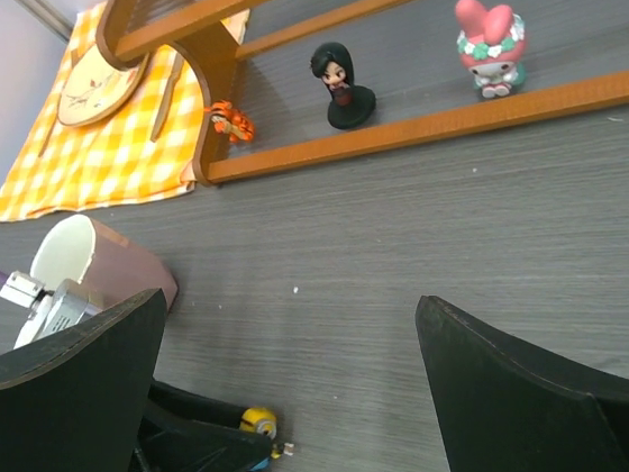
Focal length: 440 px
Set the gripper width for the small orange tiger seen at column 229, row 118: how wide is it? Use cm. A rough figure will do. approx. 3cm
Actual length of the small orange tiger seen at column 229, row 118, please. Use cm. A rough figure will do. approx. 5cm
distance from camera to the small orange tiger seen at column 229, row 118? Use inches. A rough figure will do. approx. 17in
